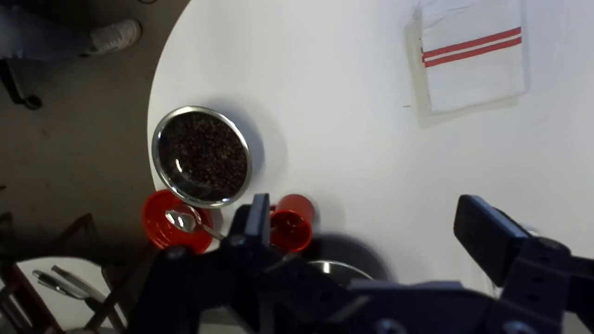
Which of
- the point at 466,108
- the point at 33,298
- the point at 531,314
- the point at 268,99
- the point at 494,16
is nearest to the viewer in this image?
the point at 531,314

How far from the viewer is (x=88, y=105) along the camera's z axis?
1.72 meters

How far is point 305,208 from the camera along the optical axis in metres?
0.67

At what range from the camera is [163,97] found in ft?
2.27

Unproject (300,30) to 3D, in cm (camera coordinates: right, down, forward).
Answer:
(0.5, -24.0, 59.4)

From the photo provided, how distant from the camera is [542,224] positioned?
630mm

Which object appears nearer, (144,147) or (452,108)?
(452,108)

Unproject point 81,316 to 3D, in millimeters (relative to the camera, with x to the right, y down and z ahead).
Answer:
(-929, 641, 1471)

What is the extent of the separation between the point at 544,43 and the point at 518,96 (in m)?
0.09

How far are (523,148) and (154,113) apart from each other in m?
0.70

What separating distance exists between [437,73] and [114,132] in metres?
1.67

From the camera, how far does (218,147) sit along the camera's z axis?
692 mm

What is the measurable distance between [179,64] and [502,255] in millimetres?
656

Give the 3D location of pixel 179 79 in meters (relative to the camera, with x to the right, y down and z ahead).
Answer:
(-0.231, -0.175, 0.671)

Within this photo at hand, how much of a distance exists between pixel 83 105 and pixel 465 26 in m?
1.80

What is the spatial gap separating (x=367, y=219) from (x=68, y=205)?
1983 millimetres

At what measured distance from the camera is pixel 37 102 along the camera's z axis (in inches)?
69.43

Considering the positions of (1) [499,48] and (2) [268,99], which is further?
(2) [268,99]

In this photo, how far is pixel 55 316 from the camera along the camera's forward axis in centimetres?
149.8

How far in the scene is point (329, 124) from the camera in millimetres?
645

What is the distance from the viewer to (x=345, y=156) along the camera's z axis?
2.173 ft

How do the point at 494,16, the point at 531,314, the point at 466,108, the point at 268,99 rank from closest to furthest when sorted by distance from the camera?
the point at 531,314
the point at 494,16
the point at 466,108
the point at 268,99
